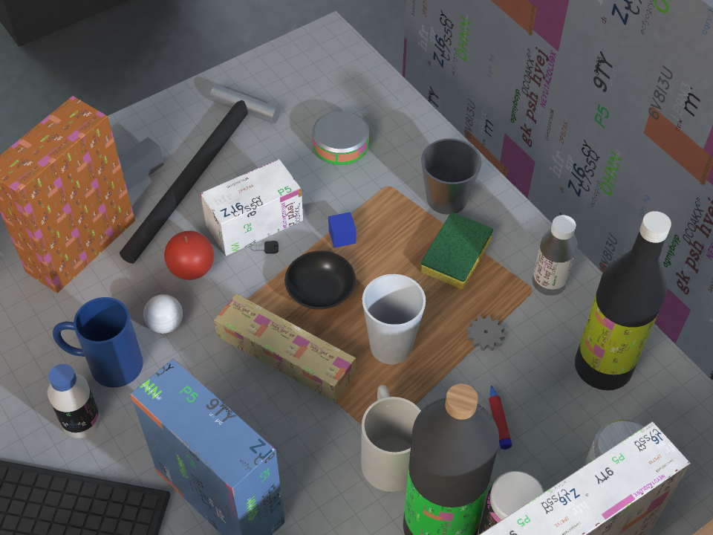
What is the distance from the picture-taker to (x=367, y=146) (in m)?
1.61

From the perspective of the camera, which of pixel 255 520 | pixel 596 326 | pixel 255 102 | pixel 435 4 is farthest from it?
pixel 435 4

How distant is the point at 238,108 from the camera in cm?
163.7

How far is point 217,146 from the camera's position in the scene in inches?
62.93

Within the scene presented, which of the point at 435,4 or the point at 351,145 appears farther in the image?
the point at 435,4

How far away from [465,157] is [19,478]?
2.417 feet

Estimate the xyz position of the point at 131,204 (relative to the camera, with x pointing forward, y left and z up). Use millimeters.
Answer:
(1557, 327, 91)

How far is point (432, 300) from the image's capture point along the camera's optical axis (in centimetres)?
146.0

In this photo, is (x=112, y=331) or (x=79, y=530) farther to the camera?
(x=112, y=331)

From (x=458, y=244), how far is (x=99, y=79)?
1567 mm

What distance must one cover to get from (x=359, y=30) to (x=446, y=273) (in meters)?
1.55

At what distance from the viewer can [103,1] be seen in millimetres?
2882

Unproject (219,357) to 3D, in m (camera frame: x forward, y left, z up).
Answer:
(1.408, 0.180, -0.117)

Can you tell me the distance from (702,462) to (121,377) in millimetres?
734

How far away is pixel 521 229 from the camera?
1.53m

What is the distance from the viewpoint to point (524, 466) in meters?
1.32

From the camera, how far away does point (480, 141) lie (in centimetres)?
193.1
